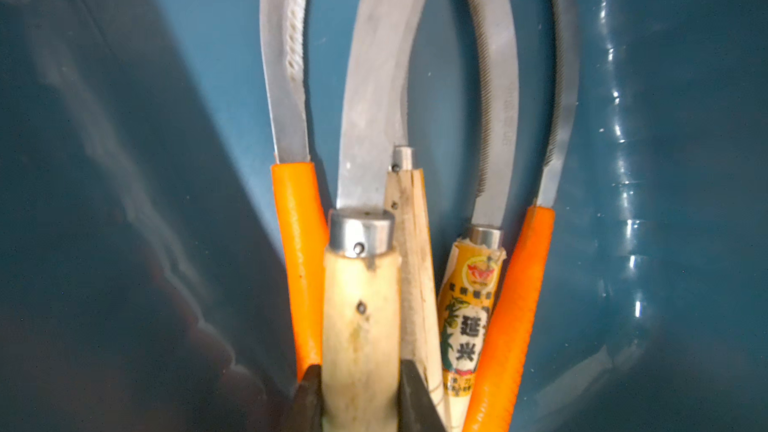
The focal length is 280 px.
(1) In the image from the wrist camera, what shift lines the gripper up on the box seen at 87,183? Give it in cm. Just the number. Positive means right and up.
Solution: (-8.2, +5.8)
(2) Along the approach direction, how far is the box seen at 87,183 past the fingertips? Give it in cm. Just the number.
Solution: 1.6
